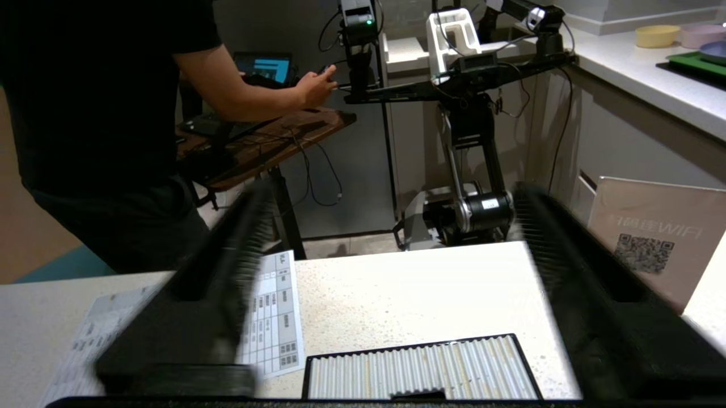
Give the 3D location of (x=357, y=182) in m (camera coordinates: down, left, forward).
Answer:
(-0.133, 0.042, 1.827)

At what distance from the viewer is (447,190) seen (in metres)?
1.700

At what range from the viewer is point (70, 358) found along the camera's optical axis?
17.75 inches

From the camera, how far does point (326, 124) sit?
1.119 metres

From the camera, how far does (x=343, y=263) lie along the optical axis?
53.4cm

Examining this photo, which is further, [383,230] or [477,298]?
[383,230]

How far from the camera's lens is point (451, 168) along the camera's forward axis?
128.6 cm

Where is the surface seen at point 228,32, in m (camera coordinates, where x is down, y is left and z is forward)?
(-0.707, 0.545, 1.470)

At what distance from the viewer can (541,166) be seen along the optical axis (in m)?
1.650

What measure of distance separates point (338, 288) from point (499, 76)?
93.9cm

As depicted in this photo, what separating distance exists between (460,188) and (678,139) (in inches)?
22.91

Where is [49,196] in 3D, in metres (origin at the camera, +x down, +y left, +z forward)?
(-0.024, 0.574, 0.666)

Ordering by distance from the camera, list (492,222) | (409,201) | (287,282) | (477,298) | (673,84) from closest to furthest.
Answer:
(477,298), (287,282), (673,84), (492,222), (409,201)

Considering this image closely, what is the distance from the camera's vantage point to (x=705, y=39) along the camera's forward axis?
3.593 feet

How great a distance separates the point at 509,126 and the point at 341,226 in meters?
0.951

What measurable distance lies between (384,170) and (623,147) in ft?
3.184

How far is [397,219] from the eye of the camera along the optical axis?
6.333 ft

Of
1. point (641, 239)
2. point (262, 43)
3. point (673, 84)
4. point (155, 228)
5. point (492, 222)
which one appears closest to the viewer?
point (641, 239)

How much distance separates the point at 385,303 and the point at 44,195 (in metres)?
0.660

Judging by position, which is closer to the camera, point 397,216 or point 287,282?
point 287,282

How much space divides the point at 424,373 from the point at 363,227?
1760 mm

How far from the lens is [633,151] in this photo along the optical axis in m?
1.047

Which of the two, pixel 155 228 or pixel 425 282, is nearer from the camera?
pixel 425 282
